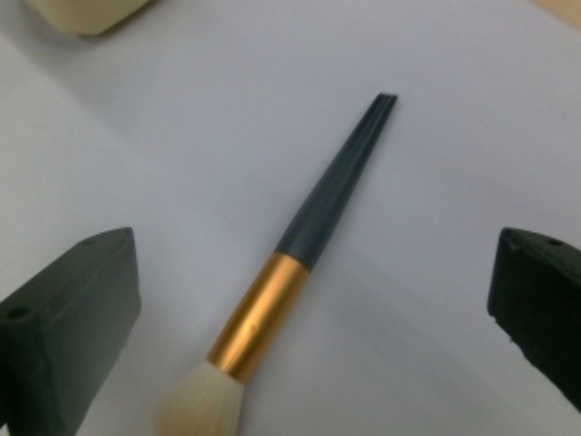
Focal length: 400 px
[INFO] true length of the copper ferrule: 4.4 cm
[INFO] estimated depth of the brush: 12.0 cm
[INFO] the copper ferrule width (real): 1.6 cm
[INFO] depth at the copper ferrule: 13.7 cm
